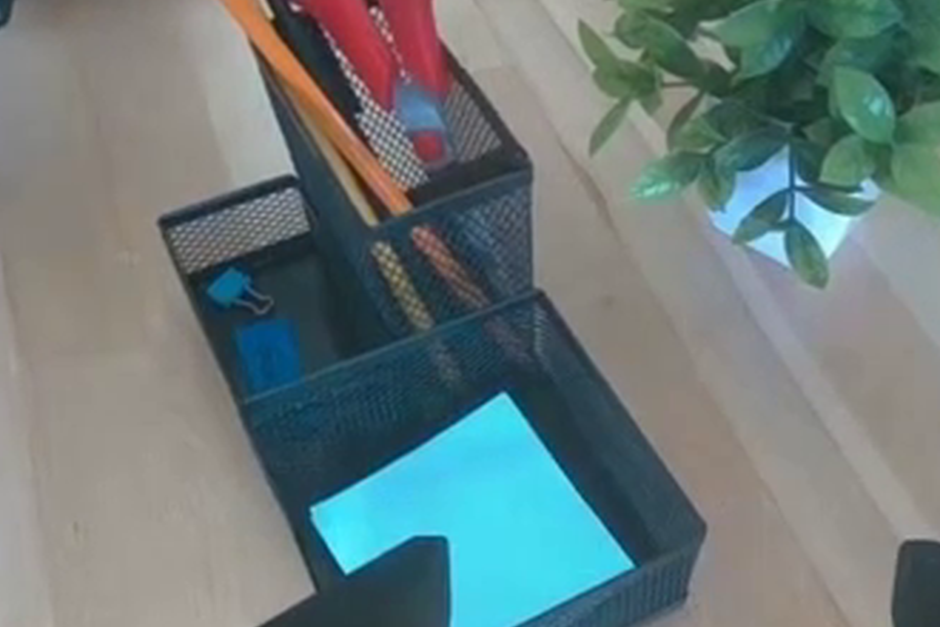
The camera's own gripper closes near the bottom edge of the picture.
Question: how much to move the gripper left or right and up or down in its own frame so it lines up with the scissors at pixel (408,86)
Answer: 6.4 cm to the left; 5.9 cm up

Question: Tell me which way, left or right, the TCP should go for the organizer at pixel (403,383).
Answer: left

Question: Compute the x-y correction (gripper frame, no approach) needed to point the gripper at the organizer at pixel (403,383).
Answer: 7.5 cm to the left; 3.6 cm down

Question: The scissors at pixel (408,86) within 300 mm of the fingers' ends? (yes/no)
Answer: yes

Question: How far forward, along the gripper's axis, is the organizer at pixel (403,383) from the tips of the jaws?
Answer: 20.5 cm

